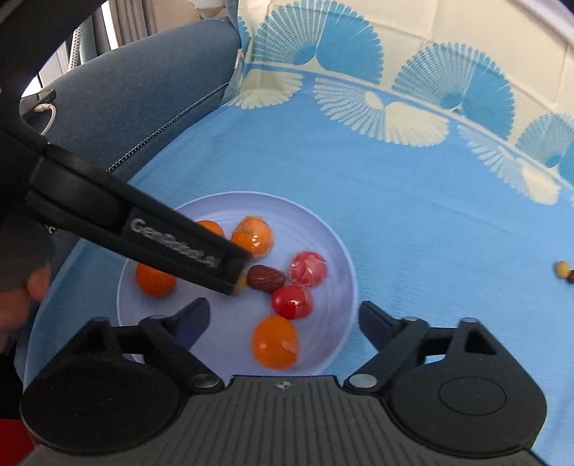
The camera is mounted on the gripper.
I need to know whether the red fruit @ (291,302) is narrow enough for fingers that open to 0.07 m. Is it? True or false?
True.

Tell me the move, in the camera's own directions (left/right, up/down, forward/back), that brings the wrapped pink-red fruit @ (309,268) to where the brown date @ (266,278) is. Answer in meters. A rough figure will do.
0.03 m left, then 0.01 m down, then 0.00 m back.

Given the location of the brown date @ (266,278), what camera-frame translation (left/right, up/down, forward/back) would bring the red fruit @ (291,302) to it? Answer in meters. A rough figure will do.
0.02 m left, then 0.02 m up, then 0.02 m forward.

